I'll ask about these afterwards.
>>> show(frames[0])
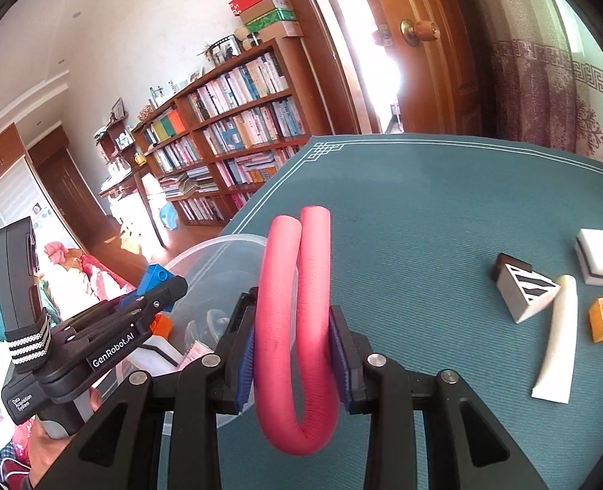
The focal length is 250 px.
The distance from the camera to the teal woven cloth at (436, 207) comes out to 25.1 centimetres.
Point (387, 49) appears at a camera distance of 38.7 centimetres.
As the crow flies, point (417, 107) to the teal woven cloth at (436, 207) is 36.9 centimetres.
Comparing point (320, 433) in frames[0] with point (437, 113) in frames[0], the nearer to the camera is point (320, 433) in frames[0].
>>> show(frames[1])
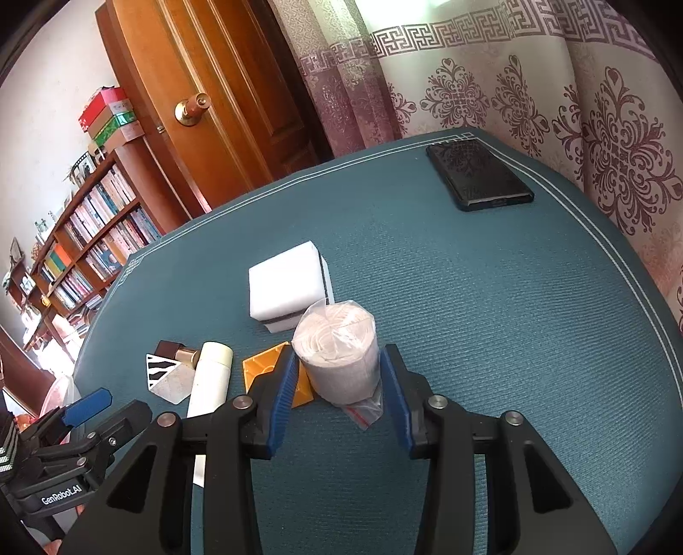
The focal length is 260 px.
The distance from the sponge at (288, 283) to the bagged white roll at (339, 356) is 7.3 centimetres.
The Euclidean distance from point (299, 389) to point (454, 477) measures 9.4 centimetres.
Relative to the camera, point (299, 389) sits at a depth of 12.6 centimetres.
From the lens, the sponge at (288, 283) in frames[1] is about 16.2 centimetres away.
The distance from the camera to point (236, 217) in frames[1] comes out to 36.1 centimetres.
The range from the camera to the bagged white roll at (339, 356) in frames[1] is 10.2 centimetres.
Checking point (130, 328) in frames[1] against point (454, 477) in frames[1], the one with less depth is point (454, 477) in frames[1].
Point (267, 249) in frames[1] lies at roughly 26.1 centimetres from the camera.
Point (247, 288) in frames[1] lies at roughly 22.8 centimetres from the camera.
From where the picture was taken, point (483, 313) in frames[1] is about 13.5 centimetres away.
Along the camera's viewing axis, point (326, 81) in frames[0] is 103.6 centimetres out.
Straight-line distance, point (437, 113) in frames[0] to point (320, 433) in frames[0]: 69.1 centimetres.
